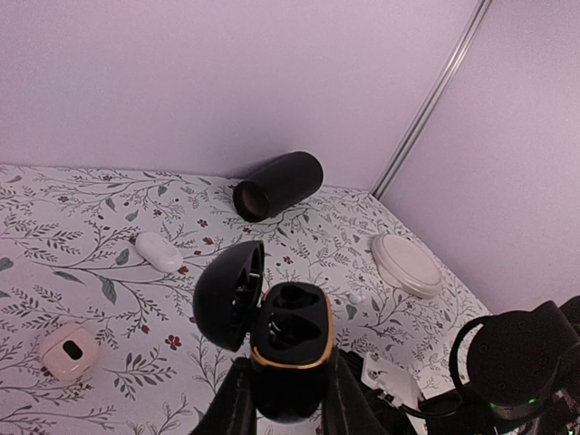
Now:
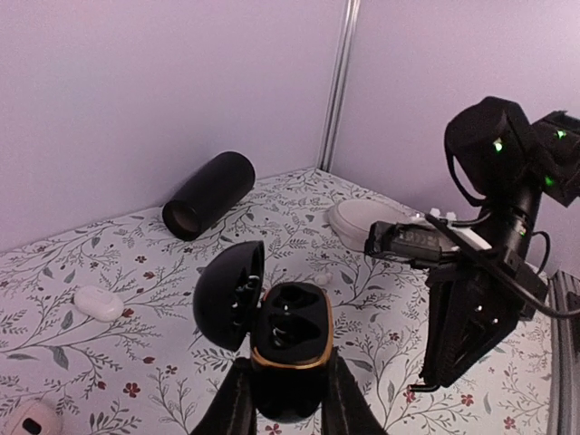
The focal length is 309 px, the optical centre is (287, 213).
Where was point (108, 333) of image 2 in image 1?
[160, 282]
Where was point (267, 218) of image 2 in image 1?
[320, 226]
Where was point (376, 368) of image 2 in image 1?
hidden
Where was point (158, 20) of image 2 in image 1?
[290, 11]
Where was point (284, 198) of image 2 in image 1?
[337, 211]
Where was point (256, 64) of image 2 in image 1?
[357, 83]
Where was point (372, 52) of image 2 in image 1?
[458, 108]
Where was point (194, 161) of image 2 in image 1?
[272, 149]
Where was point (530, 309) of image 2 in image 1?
moved
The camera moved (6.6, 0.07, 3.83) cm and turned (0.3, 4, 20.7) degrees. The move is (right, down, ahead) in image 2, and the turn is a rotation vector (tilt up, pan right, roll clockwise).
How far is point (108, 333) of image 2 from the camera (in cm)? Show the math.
Match in image 1: (160, 282)
Lens distortion: too large to triangulate
Depth by eye ≈ 28.4 cm
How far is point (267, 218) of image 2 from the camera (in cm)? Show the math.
Match in image 1: (320, 226)
Lens distortion: small
With the camera's turn undone = (320, 226) rotated by (-0.3, -4, -20.7) degrees = (302, 219)
Disparity in x = 302 - 267 = 35 px
Pixels from centre = 302 - 287 = 15 px
Depth = (focal length × move right - pixels from centre × move ahead) / disparity = (309 × 6.6 - 15 × 3.83) / 35 = (2039.4 - 57.45) / 35 = 1981.95 / 35 = 56.6 cm
